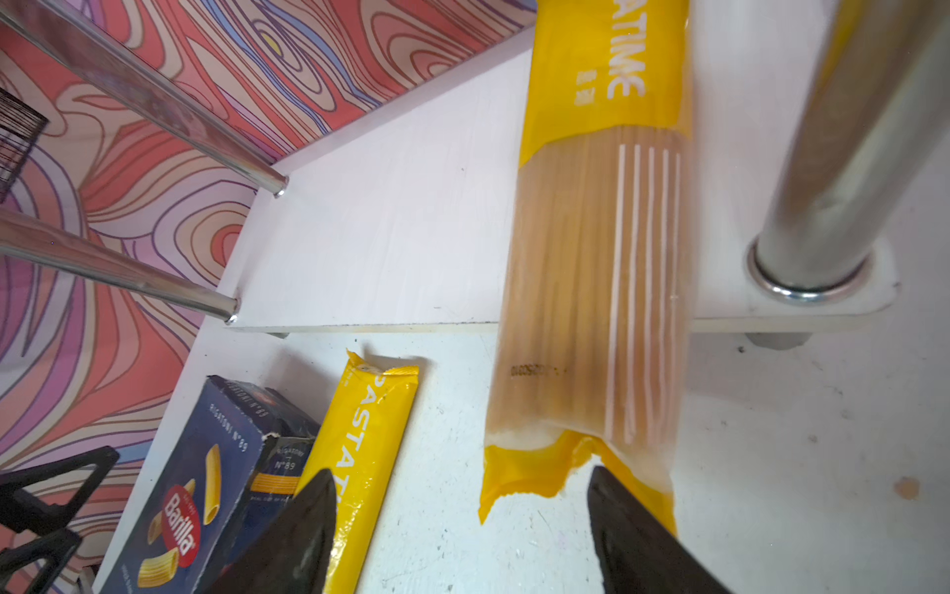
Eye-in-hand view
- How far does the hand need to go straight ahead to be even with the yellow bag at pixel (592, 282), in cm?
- 4.8 centimetres
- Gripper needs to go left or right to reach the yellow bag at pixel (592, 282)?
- right
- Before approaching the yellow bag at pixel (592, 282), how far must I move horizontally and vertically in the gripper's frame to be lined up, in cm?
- 5.1 centimetres to the right, 3.7 centimetres up
